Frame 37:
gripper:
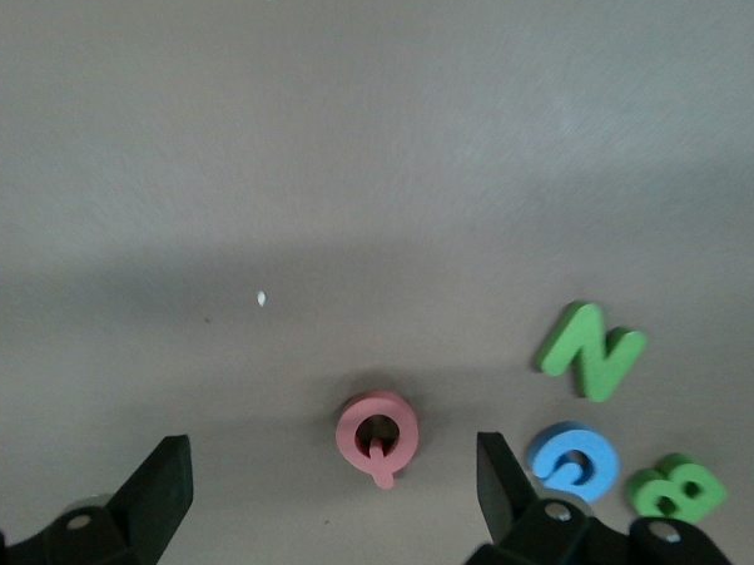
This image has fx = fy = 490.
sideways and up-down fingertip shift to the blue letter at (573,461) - right by 94 mm; down by 22 mm
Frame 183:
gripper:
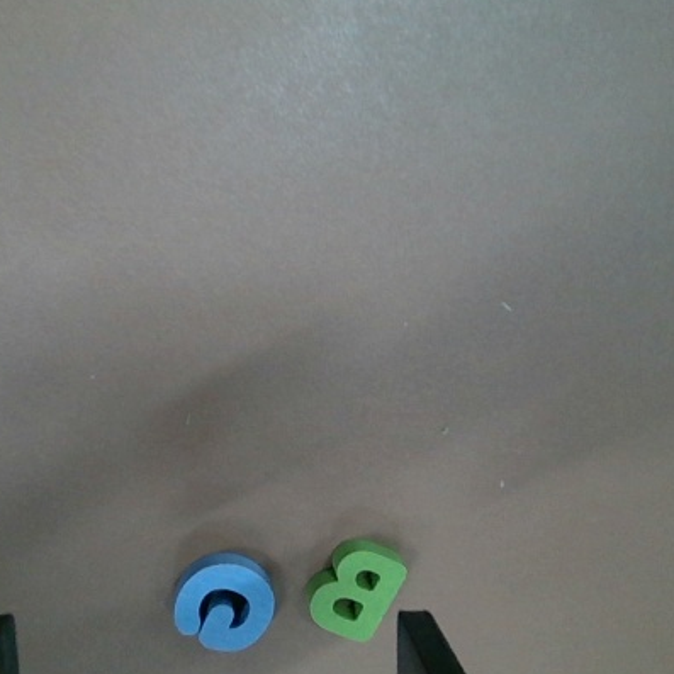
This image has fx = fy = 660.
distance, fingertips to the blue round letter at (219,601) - 47 mm
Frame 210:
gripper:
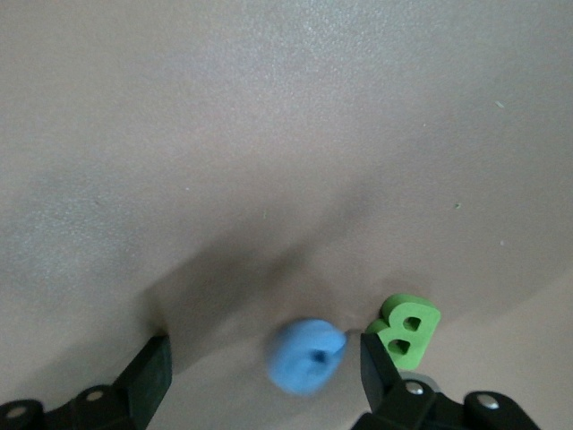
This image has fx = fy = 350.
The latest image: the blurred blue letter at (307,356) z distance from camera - 145 mm
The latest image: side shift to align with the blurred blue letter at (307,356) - right by 19 mm
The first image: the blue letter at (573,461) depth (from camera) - 193 mm
